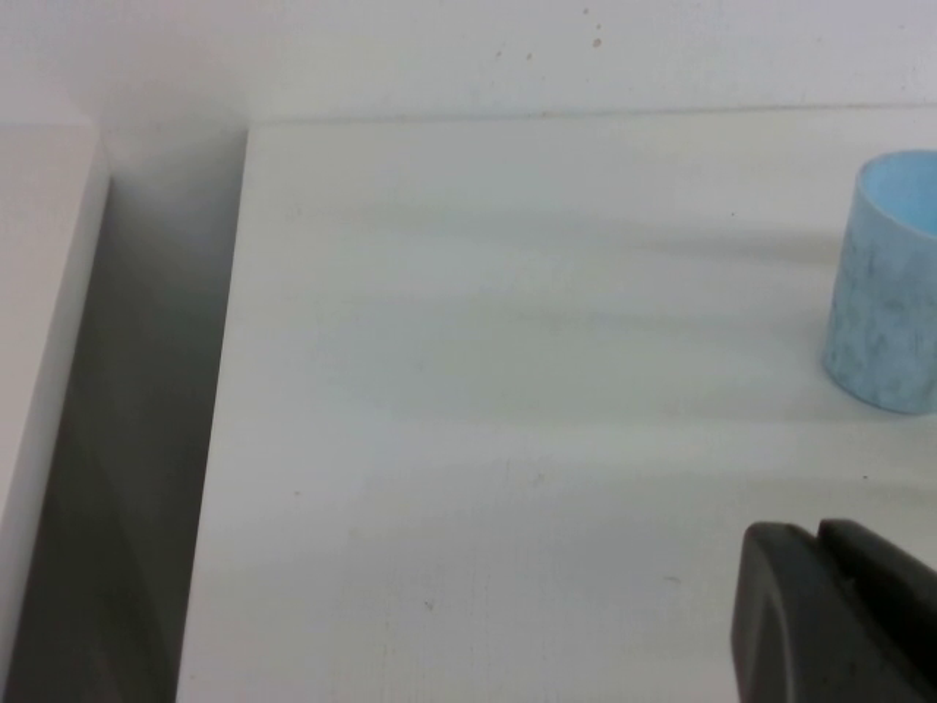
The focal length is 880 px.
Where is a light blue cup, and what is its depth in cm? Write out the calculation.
Position in the image: (885, 286)
Endpoints: (879, 157), (879, 407)
Span in pixels = 407 - 157 = 250 px
Physical span ≈ 10.2 cm
Distance from the camera = focal length * physical span / span in pixels = 880 * 10.2 / 250 = 35.9 cm
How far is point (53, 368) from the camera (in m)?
0.40
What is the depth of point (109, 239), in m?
0.64
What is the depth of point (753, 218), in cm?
49.7
